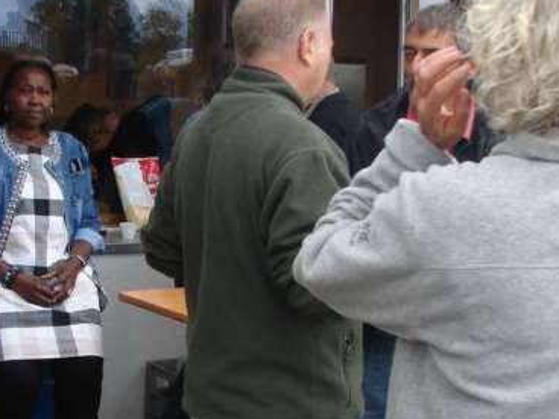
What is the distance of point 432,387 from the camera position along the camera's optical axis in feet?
4.81

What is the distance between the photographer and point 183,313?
3.93m

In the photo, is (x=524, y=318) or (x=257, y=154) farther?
(x=257, y=154)

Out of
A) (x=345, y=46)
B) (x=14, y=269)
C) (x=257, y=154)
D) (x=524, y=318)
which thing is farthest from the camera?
(x=345, y=46)

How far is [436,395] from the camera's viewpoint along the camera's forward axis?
146 cm

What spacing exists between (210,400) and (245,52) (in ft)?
2.49

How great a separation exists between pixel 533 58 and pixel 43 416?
3298mm

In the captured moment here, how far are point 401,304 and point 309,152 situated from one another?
0.88 meters

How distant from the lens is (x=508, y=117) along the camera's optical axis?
1.40 meters

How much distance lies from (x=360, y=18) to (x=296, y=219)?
4.16 metres

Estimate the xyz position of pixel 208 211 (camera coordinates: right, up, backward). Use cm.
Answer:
(-15, 0, -241)

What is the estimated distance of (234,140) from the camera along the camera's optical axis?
2.40 meters

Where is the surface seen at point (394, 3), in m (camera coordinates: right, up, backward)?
(0.60, 1.09, -6.23)

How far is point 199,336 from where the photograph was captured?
96.2 inches

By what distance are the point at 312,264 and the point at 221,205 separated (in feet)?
2.82

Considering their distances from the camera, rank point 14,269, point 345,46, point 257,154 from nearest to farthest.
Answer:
point 257,154
point 14,269
point 345,46

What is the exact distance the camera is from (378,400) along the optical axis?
3116 mm

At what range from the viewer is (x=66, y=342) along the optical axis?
165 inches

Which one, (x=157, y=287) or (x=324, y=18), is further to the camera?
(x=157, y=287)

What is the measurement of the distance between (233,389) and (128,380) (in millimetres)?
2821

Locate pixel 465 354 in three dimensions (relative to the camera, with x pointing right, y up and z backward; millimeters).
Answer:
(224, -176, -1415)

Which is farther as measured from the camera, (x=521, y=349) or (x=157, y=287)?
(x=157, y=287)

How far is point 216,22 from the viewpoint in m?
5.61
